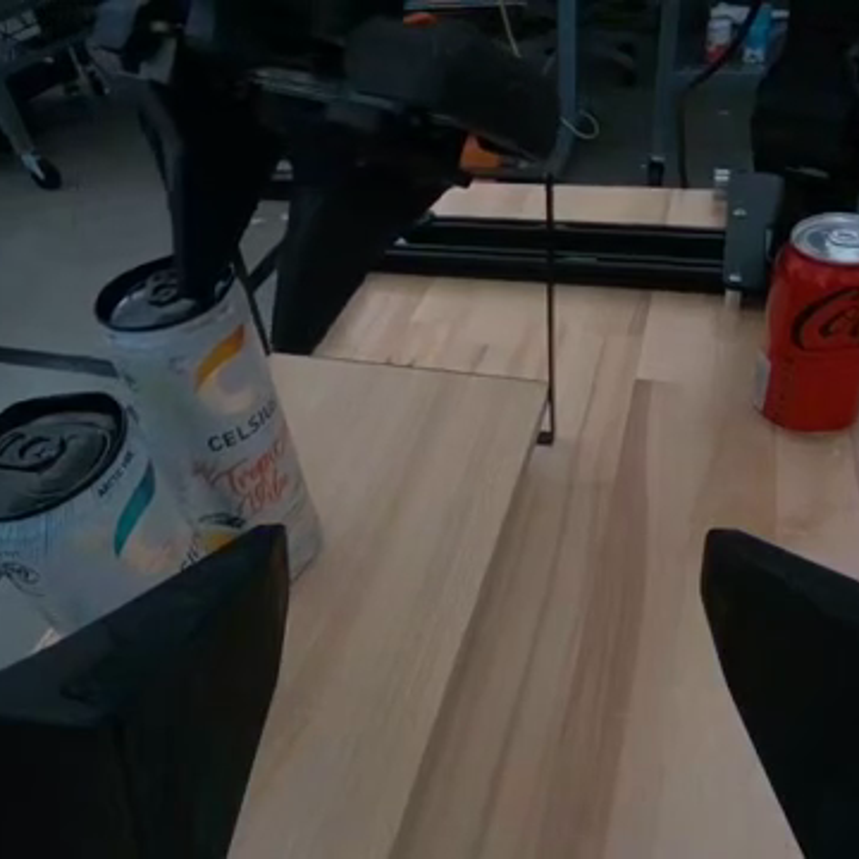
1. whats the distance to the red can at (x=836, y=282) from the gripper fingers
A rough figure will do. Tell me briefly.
It measures 15 inches.
